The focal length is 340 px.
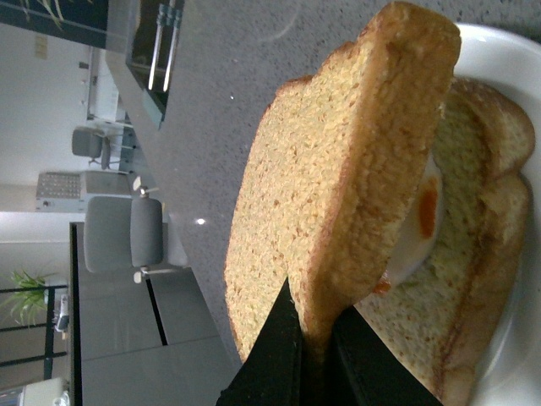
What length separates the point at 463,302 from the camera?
121 millimetres

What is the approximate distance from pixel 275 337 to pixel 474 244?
0.287 feet

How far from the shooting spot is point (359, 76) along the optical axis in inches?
2.87

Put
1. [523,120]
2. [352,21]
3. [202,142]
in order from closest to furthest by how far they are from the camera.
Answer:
1. [523,120]
2. [352,21]
3. [202,142]

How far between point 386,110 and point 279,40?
258 mm

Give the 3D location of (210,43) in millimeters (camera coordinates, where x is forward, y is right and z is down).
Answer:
(454, -83, -222)

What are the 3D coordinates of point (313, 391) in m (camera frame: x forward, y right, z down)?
(0.076, 0.010, 0.042)

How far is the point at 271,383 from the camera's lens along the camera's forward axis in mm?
61

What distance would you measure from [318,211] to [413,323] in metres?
0.078

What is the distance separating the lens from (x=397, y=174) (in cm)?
7.0

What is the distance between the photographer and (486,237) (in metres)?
0.117

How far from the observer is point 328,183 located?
0.075 meters

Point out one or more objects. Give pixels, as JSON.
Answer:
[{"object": "egg", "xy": [426, 211]}]

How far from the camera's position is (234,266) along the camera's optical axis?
0.570 feet

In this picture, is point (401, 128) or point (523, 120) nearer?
point (401, 128)

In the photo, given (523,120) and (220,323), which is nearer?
(523,120)

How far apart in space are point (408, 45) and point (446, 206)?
0.073 meters

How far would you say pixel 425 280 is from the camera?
125mm
